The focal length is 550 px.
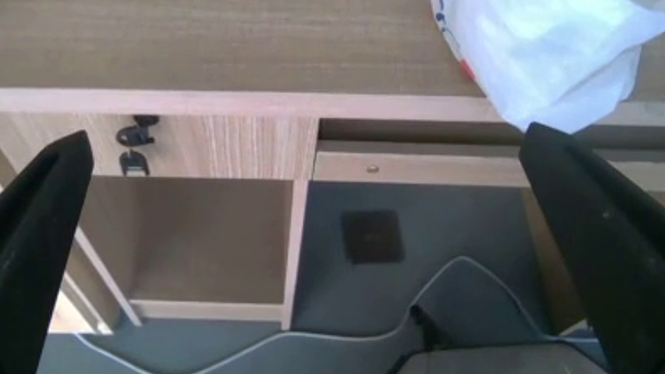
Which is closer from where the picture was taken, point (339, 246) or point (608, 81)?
point (608, 81)

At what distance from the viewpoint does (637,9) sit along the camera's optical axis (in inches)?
13.48

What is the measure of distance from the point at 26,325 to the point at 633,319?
10.3 cm

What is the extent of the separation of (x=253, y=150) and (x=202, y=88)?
106mm

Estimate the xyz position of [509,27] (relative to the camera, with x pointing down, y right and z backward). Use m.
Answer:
(-0.096, 0.104, -0.350)

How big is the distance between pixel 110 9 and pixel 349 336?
2.468 ft

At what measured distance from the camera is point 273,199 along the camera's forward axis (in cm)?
103.4

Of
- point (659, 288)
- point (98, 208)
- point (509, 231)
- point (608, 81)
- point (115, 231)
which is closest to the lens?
point (659, 288)

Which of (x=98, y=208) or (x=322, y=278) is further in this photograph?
(x=322, y=278)

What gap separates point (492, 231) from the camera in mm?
1179

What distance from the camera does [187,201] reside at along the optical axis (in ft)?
3.277

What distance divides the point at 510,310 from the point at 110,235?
0.738 meters

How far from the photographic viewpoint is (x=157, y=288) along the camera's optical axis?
909 mm

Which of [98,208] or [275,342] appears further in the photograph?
[275,342]

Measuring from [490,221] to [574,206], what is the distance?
43.56 inches

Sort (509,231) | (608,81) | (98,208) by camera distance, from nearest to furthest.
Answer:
(608,81) → (98,208) → (509,231)

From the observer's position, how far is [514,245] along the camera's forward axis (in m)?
1.169

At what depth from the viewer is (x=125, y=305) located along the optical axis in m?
0.896

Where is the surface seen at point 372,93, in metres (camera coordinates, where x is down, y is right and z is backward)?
(-0.068, 0.028, -0.416)

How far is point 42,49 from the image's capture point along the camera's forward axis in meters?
0.401

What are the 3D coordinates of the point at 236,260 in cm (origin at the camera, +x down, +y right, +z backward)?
(12.8, -16.9, -95.5)

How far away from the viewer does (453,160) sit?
529 millimetres

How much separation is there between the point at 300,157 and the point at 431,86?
0.462ft
